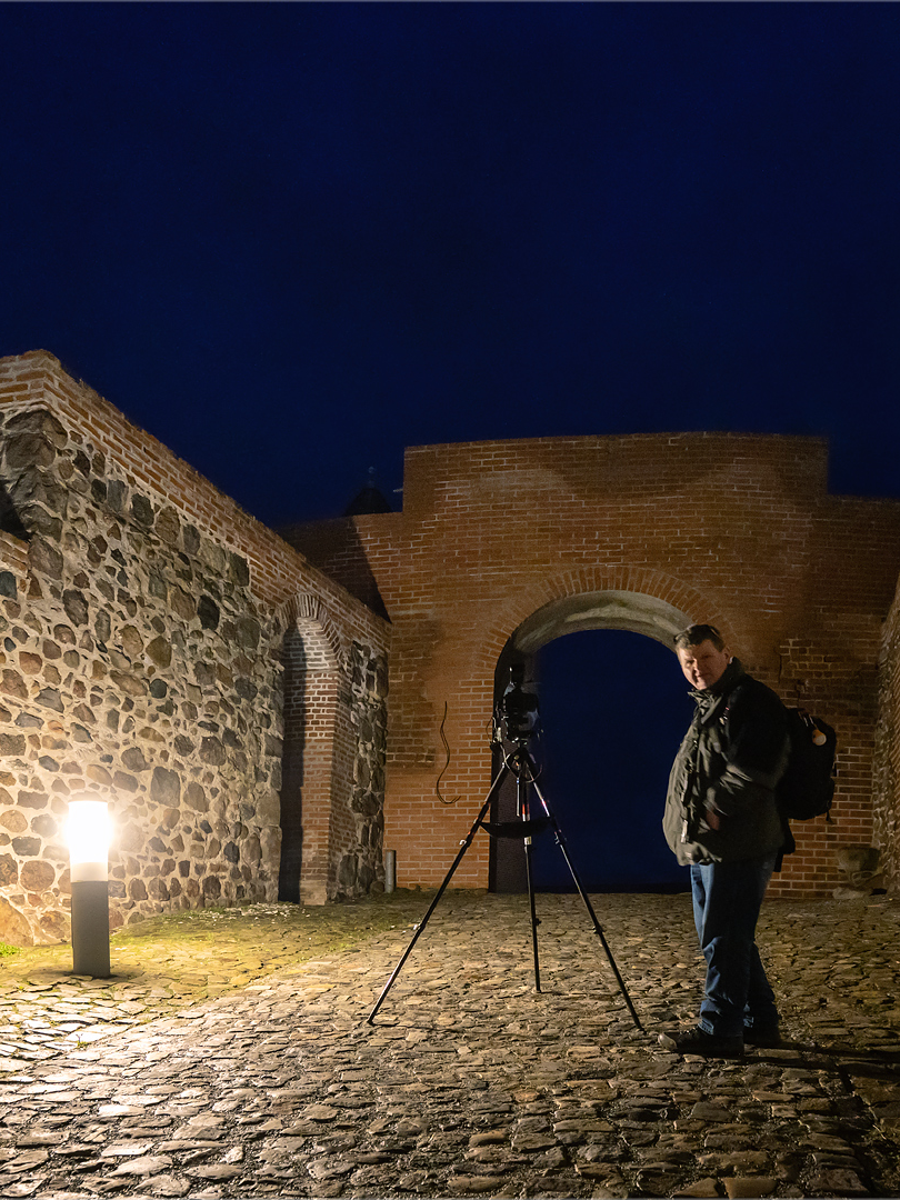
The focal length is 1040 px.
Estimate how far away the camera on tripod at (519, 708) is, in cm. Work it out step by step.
Endpoints: (517, 664), (517, 742)
True size ≈ 36.2 cm
Size in the image = 742 − 664 = 78 px
Distance = focal length × true size / size in the image = 1040 × 36.2 / 78 = 482.7 cm
